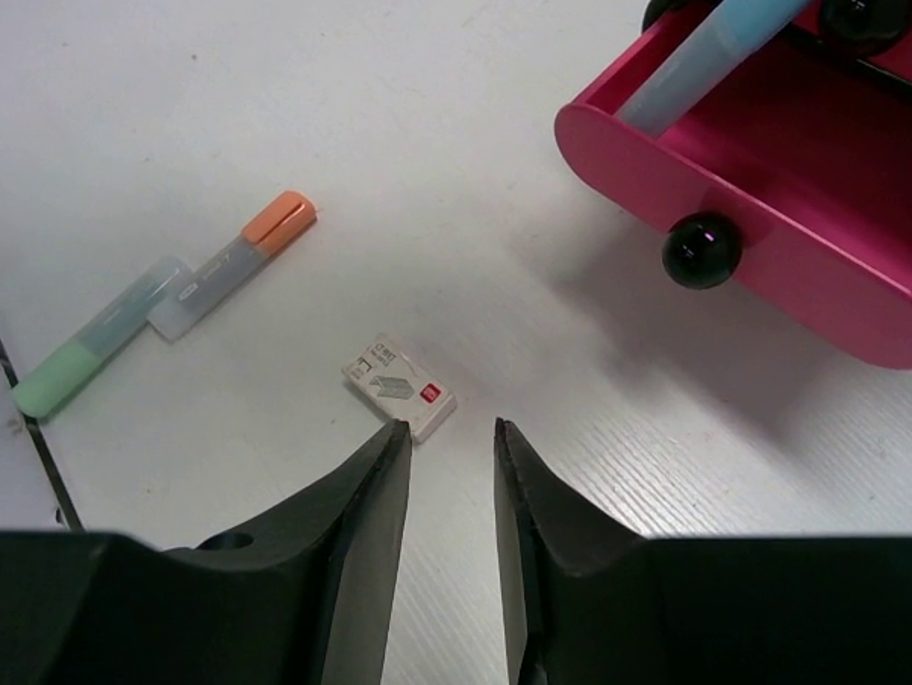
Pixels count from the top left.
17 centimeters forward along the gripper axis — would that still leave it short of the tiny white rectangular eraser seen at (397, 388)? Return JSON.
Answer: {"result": false}
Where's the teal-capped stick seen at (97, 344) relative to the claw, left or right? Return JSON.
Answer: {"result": "left"}
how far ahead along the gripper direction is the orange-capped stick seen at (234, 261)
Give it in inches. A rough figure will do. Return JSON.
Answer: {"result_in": 8}
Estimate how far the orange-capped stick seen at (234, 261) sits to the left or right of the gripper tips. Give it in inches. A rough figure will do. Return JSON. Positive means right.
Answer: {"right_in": -6}
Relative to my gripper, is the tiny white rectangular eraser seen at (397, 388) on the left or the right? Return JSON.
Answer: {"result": "left"}
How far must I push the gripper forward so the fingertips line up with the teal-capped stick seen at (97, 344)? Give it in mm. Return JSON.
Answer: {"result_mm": 140}
